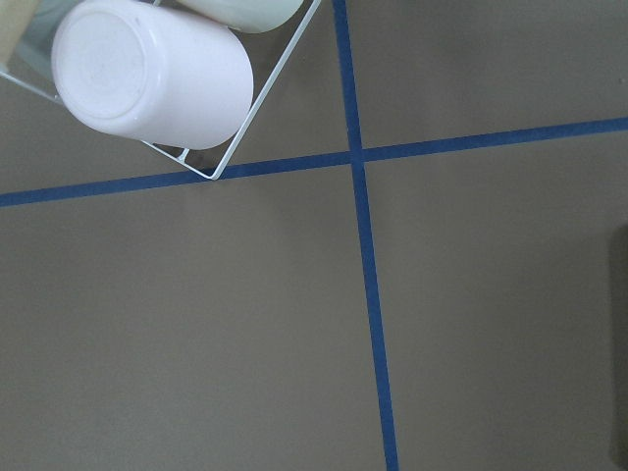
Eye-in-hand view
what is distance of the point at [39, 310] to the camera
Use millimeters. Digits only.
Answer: 362
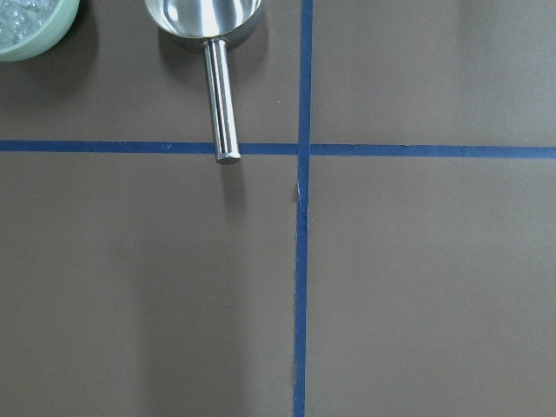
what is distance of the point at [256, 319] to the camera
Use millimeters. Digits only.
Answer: 348
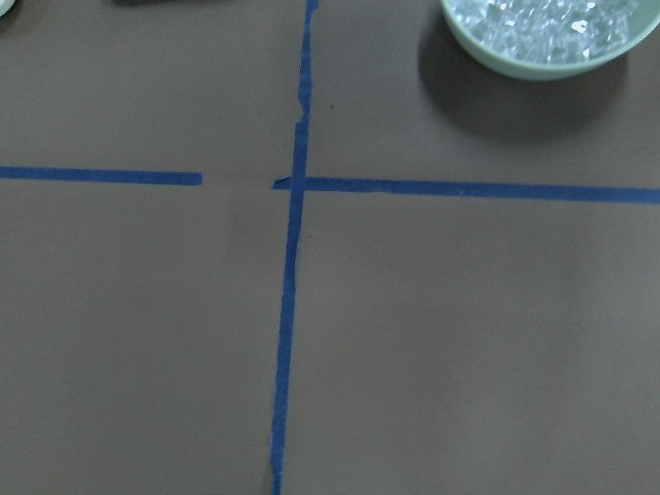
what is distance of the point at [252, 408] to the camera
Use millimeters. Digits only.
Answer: 329
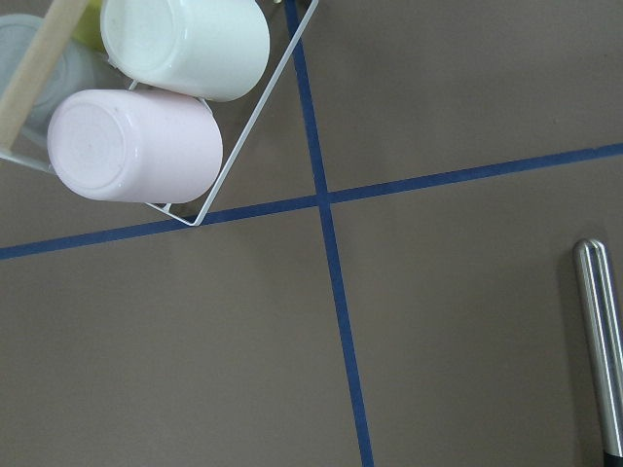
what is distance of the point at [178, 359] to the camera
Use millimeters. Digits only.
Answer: 389
